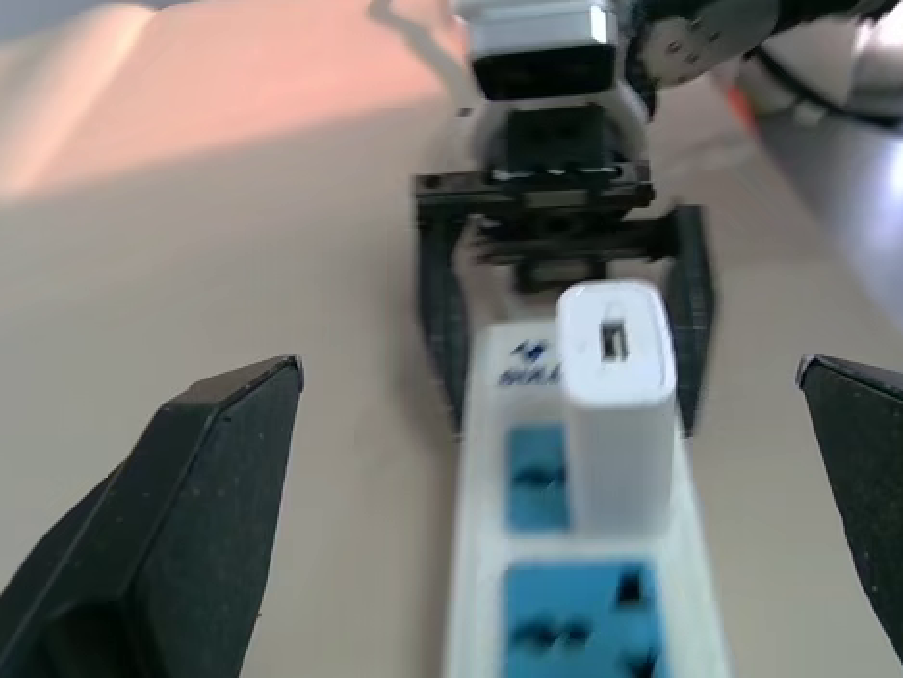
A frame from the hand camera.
- What's the overall length of the white charger?
- Around 60 mm long.
- So how far away from us is the white charger in this picture?
- Looks like 163 mm.
- How much jaw opening does the white charger require?
- About 22 mm, judging by the image.
- If I'm looking through this camera, how far away is the power strip?
- 169 mm from the camera.
